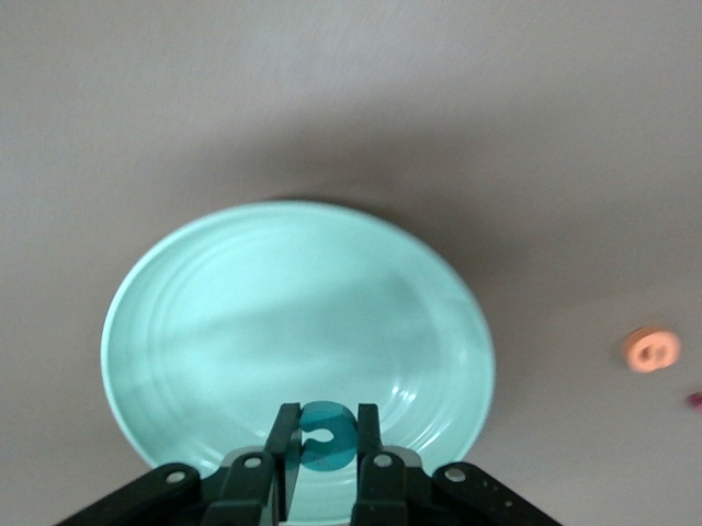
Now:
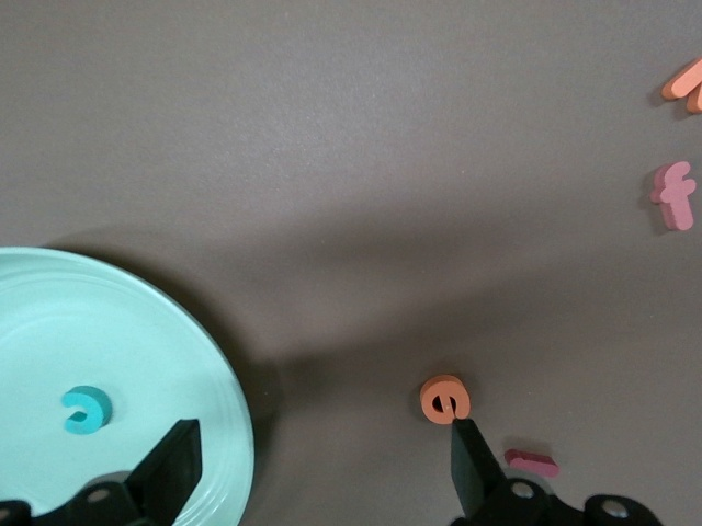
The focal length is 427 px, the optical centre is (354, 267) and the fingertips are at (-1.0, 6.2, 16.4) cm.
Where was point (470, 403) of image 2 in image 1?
[676, 353]
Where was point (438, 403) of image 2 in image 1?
[644, 354]
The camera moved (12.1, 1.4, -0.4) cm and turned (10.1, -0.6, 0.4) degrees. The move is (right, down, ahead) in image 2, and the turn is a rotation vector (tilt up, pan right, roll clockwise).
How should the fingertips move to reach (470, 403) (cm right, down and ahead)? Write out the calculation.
Same point in image 1: (676, 353)
Lens distortion: small
Without the rotation = (676, 353) rotated by (-10.1, 0.6, -0.4) degrees = (701, 434)
Shift in x = 701 - 470 = 231 px
Pixels from centre = 701 - 354 = 347 px
Depth = (focal length * move right - pixels from centre * move ahead) / shift = (427 * 12.1 - 347 * (-0.4)) / 231 = (5166.7 - (-138.8)) / 231 = 5305.5 / 231 = 23.0 cm
Right of the camera = (x - centre x) * depth / focal length = (470 - 354) * 23.0 / 427 = 6.2 cm
Down from the camera = (y - centre y) * depth / focal length = (403 - 267) * 23.0 / 427 = 7.3 cm
From the fingertips = (right, down, depth) - fingertips = (6.2, 7.3, 23.0) - (-1.0, 6.2, 16.4) = (7.2, 1.1, 6.6) cm
Between the fingers? no
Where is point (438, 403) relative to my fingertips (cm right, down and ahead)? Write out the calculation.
Same point in image 1: (644, 354)
Lens distortion: small
Without the rotation = (644, 354) rotated by (-10.1, 0.6, -0.4) degrees = (667, 435)
Shift in x = 667 - 438 = 229 px
Pixels from centre = 667 - 354 = 313 px
Depth = (focal length * move right - pixels from centre * move ahead) / shift = (427 * 12.1 - 313 * (-0.4)) / 229 = (5166.7 - (-125.2)) / 229 = 5291.9 / 229 = 23.1 cm
Right of the camera = (x - centre x) * depth / focal length = (438 - 354) * 23.1 / 427 = 4.5 cm
Down from the camera = (y - centre y) * depth / focal length = (403 - 267) * 23.1 / 427 = 7.4 cm
From the fingertips = (right, down, depth) - fingertips = (4.5, 7.4, 23.1) - (-1.0, 6.2, 16.4) = (5.5, 1.2, 6.7) cm
Between the fingers? no
